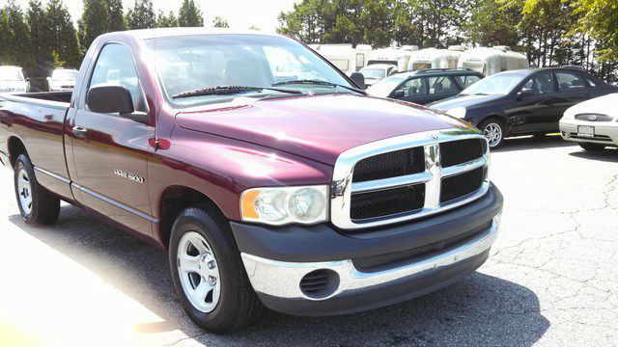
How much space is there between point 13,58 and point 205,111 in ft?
141

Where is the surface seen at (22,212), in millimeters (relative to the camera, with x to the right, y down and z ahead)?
(-2987, 408, 5930)

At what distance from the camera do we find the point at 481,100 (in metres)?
11.1

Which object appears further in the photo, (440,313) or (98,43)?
(98,43)

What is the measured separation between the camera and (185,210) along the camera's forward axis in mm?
3260

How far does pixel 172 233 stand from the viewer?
3.41 meters

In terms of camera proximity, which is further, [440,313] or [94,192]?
[94,192]

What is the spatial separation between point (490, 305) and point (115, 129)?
2790 millimetres

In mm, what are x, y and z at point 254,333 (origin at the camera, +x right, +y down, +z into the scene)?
(-320, 936, 3330)

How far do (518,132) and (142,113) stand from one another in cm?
919

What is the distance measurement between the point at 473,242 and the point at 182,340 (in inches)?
70.2

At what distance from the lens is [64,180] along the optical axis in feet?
15.8

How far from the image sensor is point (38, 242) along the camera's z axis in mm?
5266

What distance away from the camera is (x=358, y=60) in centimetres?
3262

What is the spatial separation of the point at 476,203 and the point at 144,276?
2529 mm

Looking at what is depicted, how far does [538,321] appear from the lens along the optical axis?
3438 millimetres

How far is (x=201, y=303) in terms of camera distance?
3352 millimetres

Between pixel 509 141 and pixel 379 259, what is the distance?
413 inches

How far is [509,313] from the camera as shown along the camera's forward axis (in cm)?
355

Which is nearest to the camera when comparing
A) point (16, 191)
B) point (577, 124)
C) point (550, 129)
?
point (16, 191)

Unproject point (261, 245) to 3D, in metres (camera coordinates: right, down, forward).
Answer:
(-0.23, 0.35, 2.76)

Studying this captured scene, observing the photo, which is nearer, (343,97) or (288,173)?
(288,173)

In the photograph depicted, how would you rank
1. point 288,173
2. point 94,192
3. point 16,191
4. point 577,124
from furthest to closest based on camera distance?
point 577,124, point 16,191, point 94,192, point 288,173
